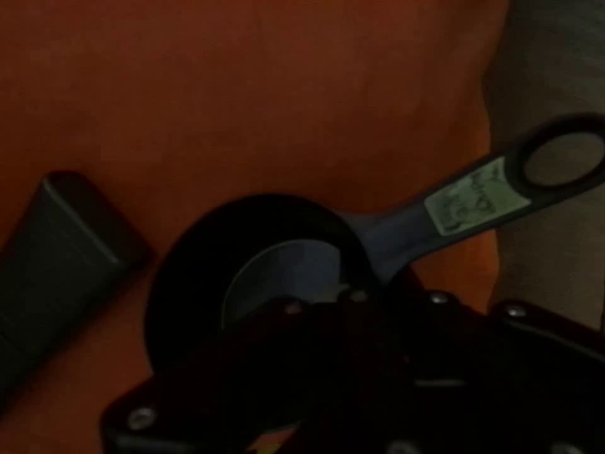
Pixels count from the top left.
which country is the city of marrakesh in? marrakesh is in morocco.
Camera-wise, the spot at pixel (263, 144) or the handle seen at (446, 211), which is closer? The handle seen at (446, 211) is the nearer one.
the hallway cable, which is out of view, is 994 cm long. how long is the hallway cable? the hallway cable is 994 cm long.
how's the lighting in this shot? it's pretty dim, with the dark objects losing a lot of detail in shadow.
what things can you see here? there's a small dark pan with a labelled handle, a dark blocky object on the left, an orange cloth surface and part of a black gripper.
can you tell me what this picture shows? it's a view from above of a small dark pan lying on orange fabric, with a black gripper reaching in at the bottom.
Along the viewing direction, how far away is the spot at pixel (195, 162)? Looks like 21.5cm.
